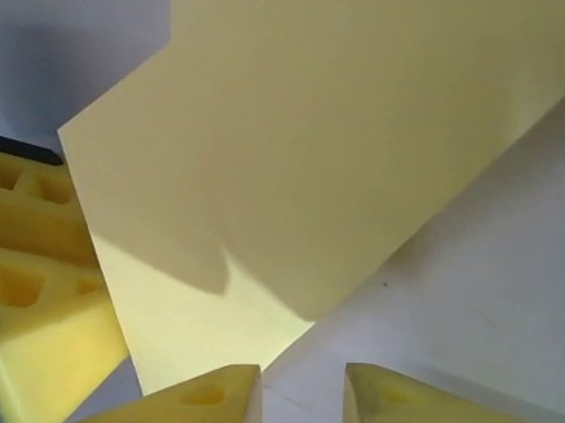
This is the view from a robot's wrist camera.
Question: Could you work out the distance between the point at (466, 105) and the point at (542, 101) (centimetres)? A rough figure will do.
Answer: 1 centimetre

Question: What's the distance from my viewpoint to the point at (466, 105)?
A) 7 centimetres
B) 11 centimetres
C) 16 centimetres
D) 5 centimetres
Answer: A

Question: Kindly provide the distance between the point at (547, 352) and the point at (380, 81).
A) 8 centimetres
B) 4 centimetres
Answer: B

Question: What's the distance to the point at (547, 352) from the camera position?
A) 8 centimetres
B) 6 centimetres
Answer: A

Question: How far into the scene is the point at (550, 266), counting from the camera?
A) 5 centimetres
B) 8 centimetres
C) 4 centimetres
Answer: B

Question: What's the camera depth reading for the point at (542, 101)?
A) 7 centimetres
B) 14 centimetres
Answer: A

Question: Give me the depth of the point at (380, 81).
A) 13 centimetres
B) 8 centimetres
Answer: B

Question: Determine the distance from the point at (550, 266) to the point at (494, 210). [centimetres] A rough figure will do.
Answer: 1 centimetre

